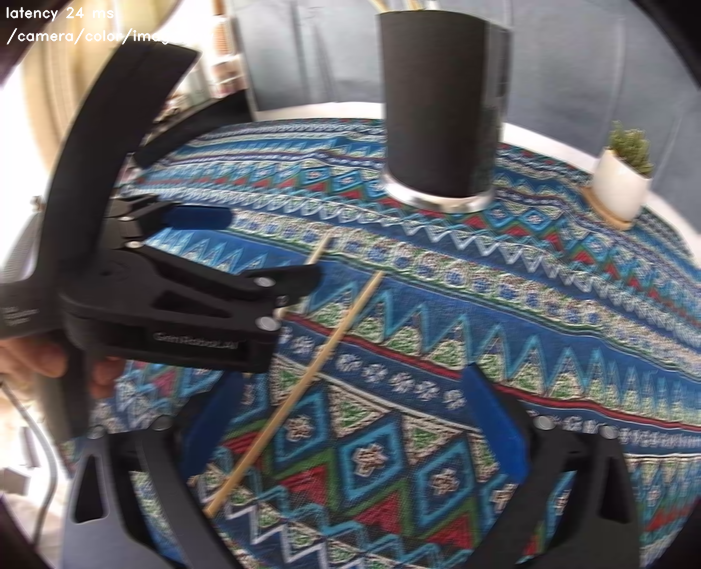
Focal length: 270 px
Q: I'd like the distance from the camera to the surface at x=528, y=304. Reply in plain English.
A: Judging by eye, the surface at x=528, y=304 is 0.15 m from the camera.
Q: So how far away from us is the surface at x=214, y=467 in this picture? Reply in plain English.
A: From the viewpoint of this photo, the surface at x=214, y=467 is 0.10 m away.
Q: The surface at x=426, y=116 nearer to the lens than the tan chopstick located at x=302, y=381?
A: No.
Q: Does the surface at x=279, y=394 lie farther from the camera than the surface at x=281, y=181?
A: No.
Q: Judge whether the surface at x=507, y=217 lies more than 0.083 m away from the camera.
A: Yes.
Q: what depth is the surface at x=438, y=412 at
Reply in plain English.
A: In camera coordinates, the surface at x=438, y=412 has a depth of 0.12 m.
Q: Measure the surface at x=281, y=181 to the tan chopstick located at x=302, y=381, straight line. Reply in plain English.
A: The distance from the surface at x=281, y=181 to the tan chopstick located at x=302, y=381 is 0.22 m.
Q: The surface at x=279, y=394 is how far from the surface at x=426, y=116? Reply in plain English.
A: A straight line from the surface at x=426, y=116 to the surface at x=279, y=394 would be 0.20 m long.
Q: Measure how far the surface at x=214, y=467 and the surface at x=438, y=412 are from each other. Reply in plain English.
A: The 3D distance between the surface at x=214, y=467 and the surface at x=438, y=412 comes to 0.12 m.
